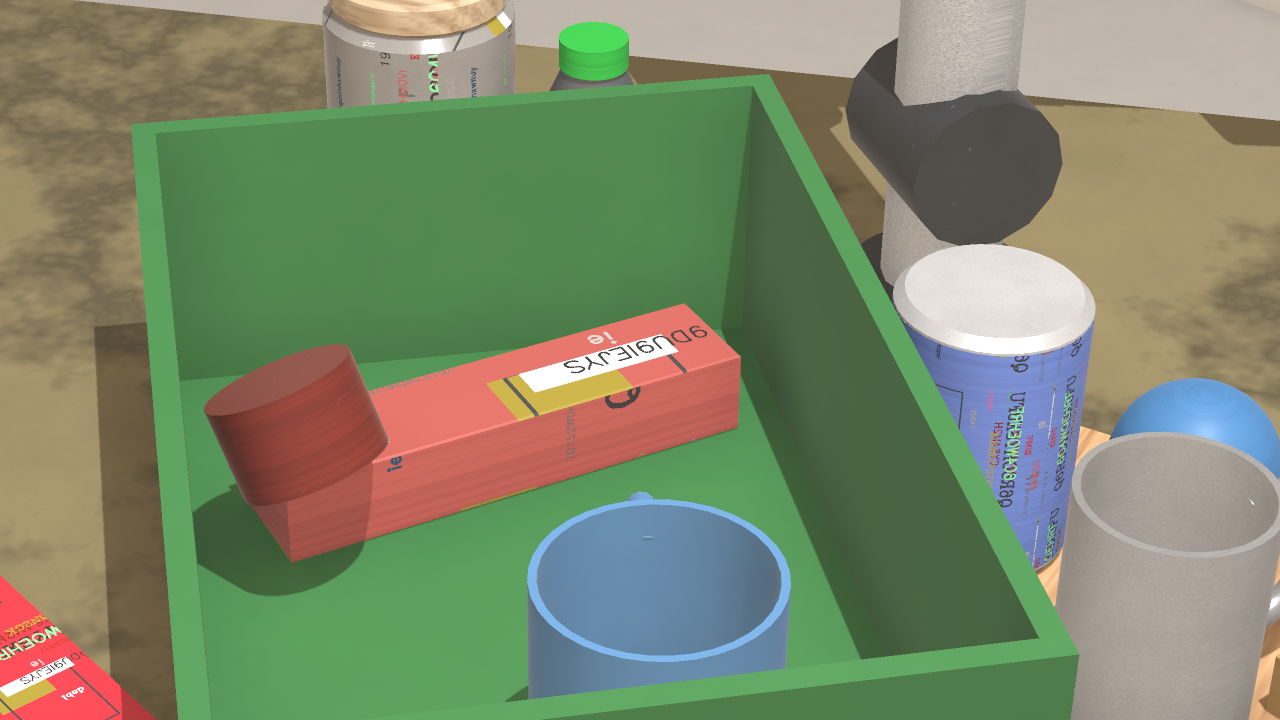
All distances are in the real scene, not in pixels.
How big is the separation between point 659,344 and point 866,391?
5.42 inches

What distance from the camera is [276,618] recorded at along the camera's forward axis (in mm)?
951

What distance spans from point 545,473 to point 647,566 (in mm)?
150

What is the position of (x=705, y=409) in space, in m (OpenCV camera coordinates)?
(0.026, 0.020, 1.044)

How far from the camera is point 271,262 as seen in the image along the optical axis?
1.059 m

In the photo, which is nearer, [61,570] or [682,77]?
[61,570]

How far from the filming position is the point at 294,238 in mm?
1055

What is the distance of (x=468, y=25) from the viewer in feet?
3.598

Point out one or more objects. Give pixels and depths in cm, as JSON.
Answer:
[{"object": "cylinder", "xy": [296, 425], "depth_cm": 91.3}, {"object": "box", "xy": [523, 426], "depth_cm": 100.1}]

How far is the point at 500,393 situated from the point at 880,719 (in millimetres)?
300

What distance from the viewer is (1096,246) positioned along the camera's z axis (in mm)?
1194

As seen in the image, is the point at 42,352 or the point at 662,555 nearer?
the point at 662,555

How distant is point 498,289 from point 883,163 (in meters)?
0.170

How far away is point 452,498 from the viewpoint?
1001 millimetres

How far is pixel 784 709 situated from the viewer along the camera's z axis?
746 millimetres

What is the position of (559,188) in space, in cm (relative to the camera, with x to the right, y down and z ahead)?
(-3.3, -7.1, 106.8)

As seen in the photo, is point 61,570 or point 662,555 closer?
point 662,555

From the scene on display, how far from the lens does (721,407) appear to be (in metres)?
1.048
